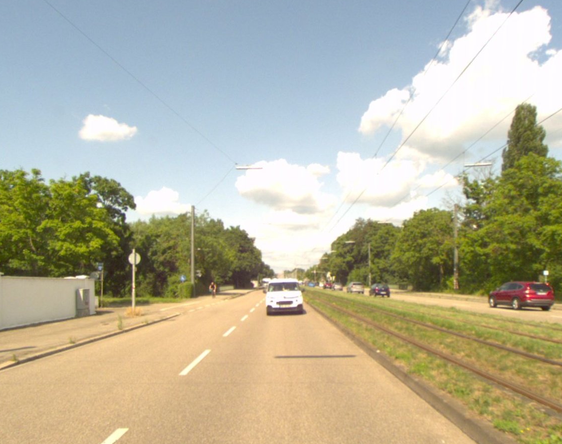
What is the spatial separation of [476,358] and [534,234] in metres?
32.8

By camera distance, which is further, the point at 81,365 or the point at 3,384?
the point at 81,365

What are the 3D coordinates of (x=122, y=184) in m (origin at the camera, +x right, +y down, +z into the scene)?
(-18.53, -4.11, 54.03)

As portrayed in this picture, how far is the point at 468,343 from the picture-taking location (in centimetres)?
988

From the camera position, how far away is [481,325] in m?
13.8

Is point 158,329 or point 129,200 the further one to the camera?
point 129,200

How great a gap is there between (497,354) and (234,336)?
26.2 feet

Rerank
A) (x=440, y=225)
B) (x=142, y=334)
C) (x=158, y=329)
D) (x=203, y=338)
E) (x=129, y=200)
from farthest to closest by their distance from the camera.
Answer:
(x=440, y=225), (x=129, y=200), (x=158, y=329), (x=142, y=334), (x=203, y=338)

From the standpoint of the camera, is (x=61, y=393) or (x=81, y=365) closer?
(x=61, y=393)

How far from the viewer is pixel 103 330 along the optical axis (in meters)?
16.6

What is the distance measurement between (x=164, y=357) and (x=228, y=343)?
2384 mm

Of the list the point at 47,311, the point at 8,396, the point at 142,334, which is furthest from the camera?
the point at 47,311

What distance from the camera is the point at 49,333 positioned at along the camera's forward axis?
15380mm

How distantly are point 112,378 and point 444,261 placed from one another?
58522 mm

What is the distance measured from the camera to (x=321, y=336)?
1285cm

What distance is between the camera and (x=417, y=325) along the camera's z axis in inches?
548

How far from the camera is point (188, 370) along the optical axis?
28.4 ft

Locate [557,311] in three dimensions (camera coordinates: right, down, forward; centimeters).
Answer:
(1463, 478, 2367)

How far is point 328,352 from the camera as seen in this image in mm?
10115

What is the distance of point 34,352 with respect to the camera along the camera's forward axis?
11.2 metres

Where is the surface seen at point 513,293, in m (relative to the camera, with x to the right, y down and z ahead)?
(13.09, 4.12, 25.34)

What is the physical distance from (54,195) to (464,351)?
3391 cm

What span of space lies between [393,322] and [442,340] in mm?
4347
